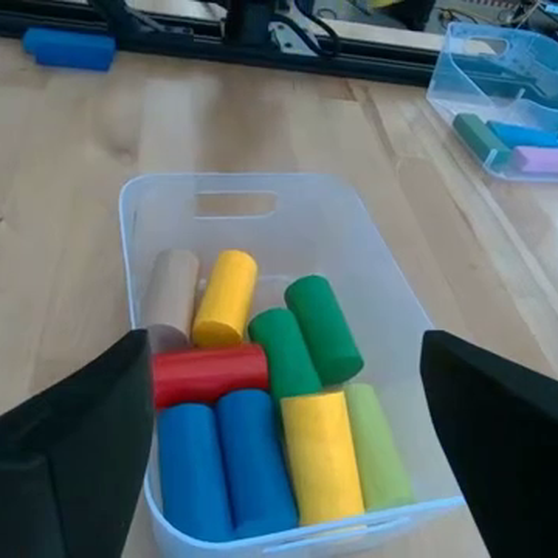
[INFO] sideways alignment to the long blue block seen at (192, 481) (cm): left: 3.2
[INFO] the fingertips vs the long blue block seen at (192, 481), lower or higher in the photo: higher
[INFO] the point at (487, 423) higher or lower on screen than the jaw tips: lower
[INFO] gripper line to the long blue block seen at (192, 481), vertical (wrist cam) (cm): down: 10.4
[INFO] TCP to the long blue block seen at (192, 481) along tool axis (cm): 7.7
